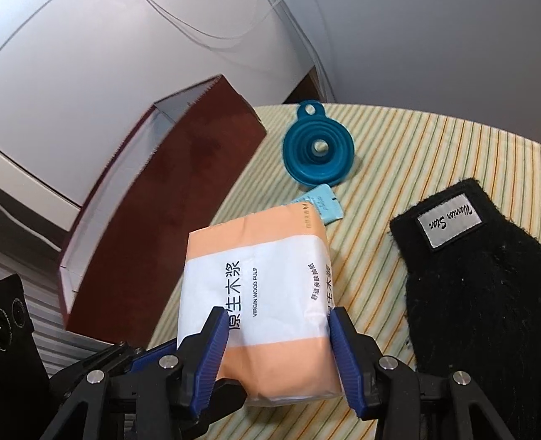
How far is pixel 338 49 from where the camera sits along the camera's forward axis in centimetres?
53.4

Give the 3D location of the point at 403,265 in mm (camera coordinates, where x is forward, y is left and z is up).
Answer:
(157, -91, -30)

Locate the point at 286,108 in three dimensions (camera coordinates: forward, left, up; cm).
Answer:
(32.9, -2.1, 15.3)

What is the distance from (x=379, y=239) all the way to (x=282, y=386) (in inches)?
4.96

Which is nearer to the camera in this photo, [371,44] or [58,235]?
[58,235]

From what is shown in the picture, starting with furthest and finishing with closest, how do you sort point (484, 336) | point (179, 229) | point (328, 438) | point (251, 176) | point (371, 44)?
point (371, 44), point (251, 176), point (179, 229), point (328, 438), point (484, 336)

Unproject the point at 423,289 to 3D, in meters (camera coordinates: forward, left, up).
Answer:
(0.126, -0.089, -0.038)

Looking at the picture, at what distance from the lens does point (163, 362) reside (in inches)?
2.83

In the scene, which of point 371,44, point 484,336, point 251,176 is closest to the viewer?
point 484,336

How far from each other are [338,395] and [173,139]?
0.24 m

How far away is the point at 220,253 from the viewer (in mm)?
142

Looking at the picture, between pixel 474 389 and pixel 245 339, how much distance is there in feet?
0.32

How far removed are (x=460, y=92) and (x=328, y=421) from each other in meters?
0.66

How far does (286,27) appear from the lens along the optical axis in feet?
1.67

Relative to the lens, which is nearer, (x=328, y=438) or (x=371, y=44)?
(x=328, y=438)

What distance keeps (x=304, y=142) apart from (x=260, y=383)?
19.3cm

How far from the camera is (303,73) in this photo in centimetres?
60.5

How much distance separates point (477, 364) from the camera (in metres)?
0.09

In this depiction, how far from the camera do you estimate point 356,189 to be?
20.9 centimetres

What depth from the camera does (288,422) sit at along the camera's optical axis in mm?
137

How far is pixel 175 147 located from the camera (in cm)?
23.1

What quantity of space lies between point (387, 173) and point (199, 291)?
17.3 centimetres
